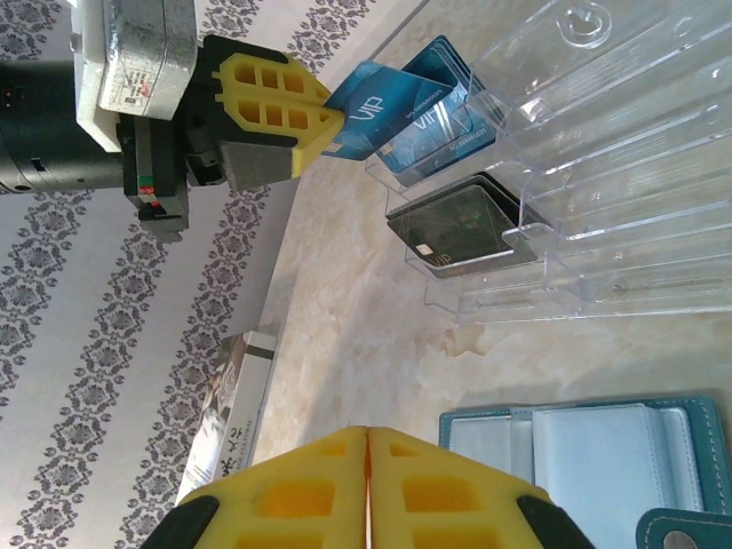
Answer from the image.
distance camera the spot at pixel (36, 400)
Around 645 millimetres.

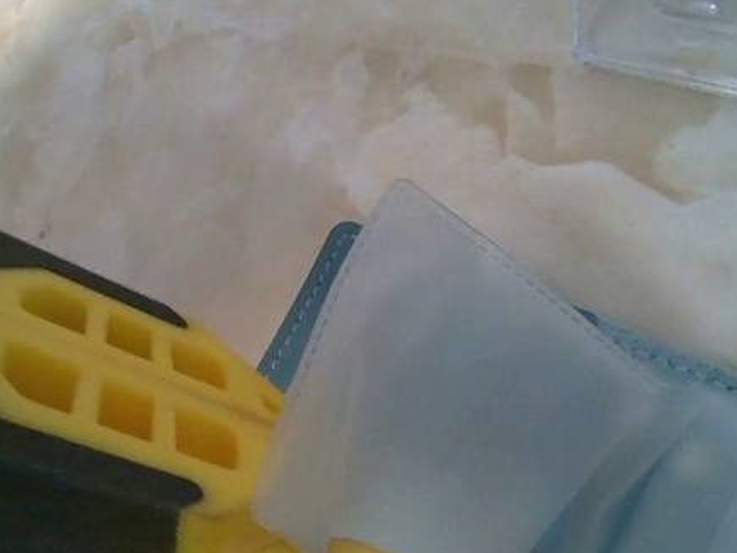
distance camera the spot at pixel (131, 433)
Around 88 millimetres.

